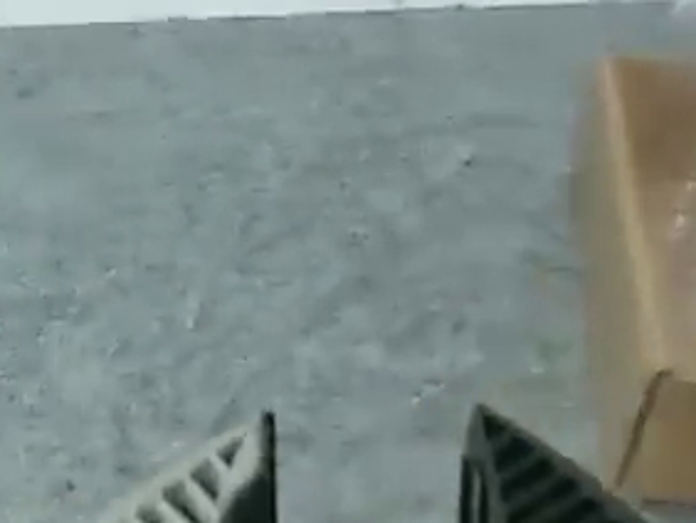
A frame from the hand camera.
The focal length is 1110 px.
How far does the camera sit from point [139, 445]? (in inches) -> 11.0 inches
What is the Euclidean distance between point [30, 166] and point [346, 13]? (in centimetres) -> 13.2 centimetres
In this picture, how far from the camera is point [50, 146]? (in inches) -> 14.2 inches
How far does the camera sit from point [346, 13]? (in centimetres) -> 41.5 centimetres
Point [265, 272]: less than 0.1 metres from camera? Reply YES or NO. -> NO
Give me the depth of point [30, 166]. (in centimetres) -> 35.3 centimetres
